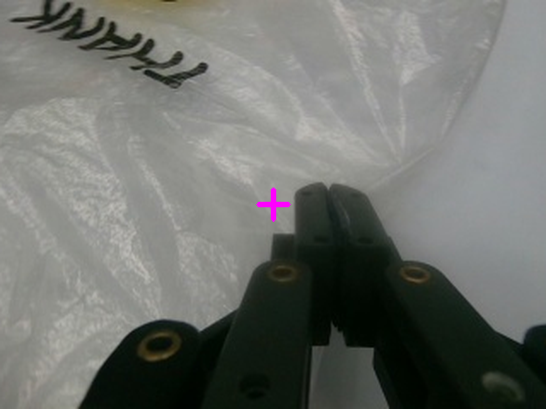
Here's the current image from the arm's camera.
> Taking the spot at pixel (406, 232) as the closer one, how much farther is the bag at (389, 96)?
2.6 centimeters.
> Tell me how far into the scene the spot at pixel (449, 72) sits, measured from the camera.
15.9 centimeters.
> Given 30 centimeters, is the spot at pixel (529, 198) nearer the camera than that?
Yep.
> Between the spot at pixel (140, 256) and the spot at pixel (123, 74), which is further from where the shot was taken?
The spot at pixel (123, 74).
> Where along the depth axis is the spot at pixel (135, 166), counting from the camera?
14.4 centimeters.
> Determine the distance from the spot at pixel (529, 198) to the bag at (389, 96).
7.0 centimeters.
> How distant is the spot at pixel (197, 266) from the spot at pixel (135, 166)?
5.0 centimeters.
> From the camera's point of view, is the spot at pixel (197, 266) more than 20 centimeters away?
Nope.
